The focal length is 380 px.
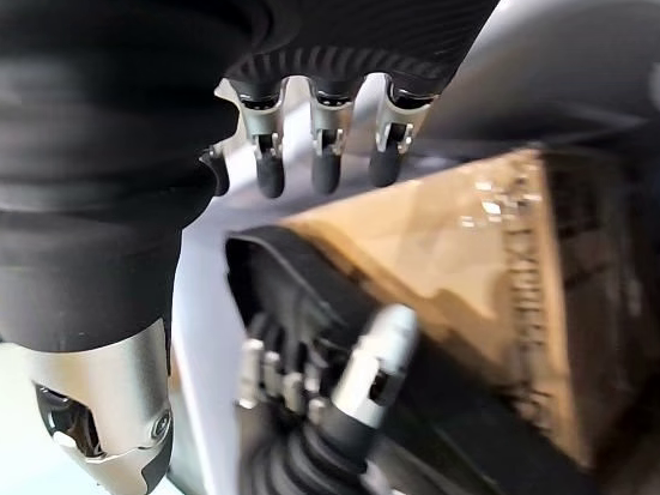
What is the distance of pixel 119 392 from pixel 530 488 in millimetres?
178

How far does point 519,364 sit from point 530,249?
0.062 metres

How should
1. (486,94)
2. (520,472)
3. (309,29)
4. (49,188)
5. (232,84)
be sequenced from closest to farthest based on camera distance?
(49,188) → (309,29) → (232,84) → (520,472) → (486,94)

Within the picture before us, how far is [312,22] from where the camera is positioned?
0.068m

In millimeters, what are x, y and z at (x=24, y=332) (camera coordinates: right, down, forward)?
(-53, 15, 62)

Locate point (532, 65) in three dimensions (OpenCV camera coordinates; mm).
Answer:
(125, -112, 242)

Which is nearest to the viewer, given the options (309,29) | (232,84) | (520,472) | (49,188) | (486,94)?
(49,188)

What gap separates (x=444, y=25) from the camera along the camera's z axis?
0.076 meters

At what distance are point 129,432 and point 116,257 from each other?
4.8 cm

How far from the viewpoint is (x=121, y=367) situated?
7.3cm

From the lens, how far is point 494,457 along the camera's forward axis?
0.176m

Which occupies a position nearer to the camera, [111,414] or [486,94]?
[111,414]

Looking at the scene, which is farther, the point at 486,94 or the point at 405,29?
the point at 486,94

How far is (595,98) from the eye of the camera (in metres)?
0.247

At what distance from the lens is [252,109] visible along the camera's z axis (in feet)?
0.452

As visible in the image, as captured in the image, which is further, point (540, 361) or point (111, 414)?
point (540, 361)

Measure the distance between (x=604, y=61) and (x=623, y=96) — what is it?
2.9 cm

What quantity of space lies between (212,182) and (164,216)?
1.3 cm

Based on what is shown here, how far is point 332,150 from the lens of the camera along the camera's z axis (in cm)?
16.3

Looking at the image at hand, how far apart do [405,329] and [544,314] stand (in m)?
0.074

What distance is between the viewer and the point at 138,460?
0.087 meters

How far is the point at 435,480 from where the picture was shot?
0.183 metres

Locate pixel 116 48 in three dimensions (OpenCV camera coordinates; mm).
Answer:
(-25, -23, 43)
